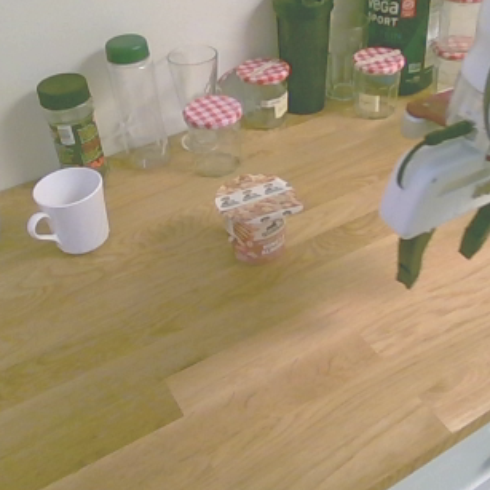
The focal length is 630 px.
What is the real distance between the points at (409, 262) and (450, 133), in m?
0.15
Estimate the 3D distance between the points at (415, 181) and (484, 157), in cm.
6.8
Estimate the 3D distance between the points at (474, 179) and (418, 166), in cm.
7.2
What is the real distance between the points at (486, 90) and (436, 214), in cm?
11.3
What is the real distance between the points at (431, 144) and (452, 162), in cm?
2.6
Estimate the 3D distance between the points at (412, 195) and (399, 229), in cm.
3.5
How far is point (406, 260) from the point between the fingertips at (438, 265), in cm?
6.1
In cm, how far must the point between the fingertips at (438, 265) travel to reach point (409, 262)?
6.3
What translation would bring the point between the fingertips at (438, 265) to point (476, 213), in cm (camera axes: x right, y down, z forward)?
3.5, -5.4, -1.3
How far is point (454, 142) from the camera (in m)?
0.50
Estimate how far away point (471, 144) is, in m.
0.50
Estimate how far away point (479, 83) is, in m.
0.48
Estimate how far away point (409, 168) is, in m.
0.49
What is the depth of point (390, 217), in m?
0.52
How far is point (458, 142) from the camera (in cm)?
50.6
